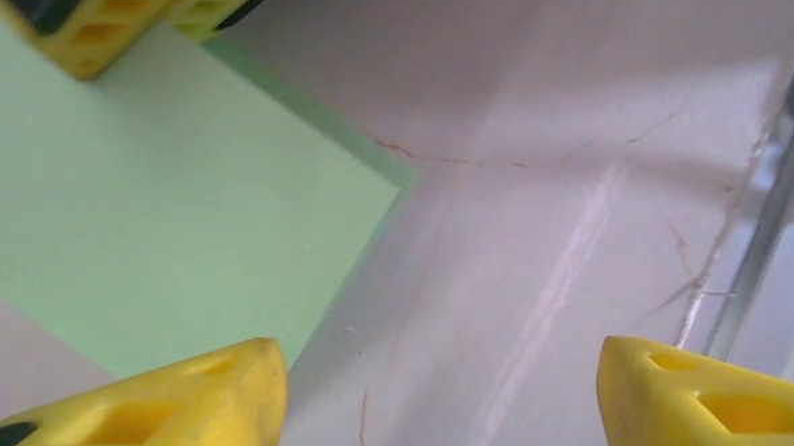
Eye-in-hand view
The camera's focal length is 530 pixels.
- end effector to the paper located at column 175, row 209 axial: 4.9 centimeters.
- jaw alignment to the paper located at column 175, row 209: Left 6.8 centimeters, up 0.3 centimeters.
